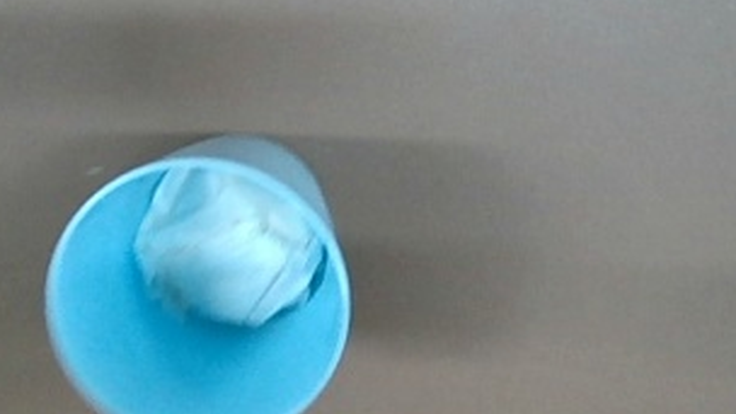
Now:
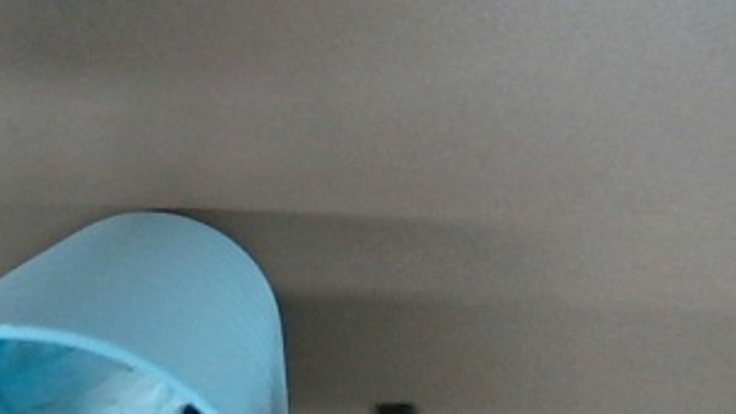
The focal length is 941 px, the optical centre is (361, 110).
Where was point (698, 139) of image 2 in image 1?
[603, 86]
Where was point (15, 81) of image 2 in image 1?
[148, 48]
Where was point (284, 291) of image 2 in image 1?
[326, 193]
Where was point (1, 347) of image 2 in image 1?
[133, 231]
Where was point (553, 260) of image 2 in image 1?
[508, 170]
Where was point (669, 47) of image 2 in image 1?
[582, 24]
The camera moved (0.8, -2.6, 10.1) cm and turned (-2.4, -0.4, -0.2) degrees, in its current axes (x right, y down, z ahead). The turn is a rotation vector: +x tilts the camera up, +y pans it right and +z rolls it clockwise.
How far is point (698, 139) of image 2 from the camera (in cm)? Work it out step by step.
Match in image 1: (603, 86)
Lens distortion: small
With the camera's turn undone = (603, 86) rotated by (2.4, 0.4, 0.2) degrees = (611, 47)
Disparity in y = 47 - 139 = -92 px
Pixels from centre = 47 - 110 = -63 px
Depth = (focal length · move down - pixels from centre · move ahead) / disparity = (941 · (-2.6) - (-63) · 10.1) / (-92) = (-2446.6 - (-636.3)) / (-92) = -1810.3 / (-92) = 19.7 cm
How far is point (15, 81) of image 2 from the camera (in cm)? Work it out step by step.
Match in image 1: (148, 48)
Lens distortion: small
With the camera's turn undone = (148, 48) rotated by (2.4, 0.4, 0.2) degrees = (154, 8)
Disparity in x = 154 - 15 = 139 px
Pixels from centre = 154 - 361 = -207 px
Depth = (focal length · move right - pixels from centre · move ahead) / disparity = (941 · 0.8 - (-207) · 10.1) / 139 = (752.8 - (-2090.7)) / 139 = 2843.5 / 139 = 20.5 cm
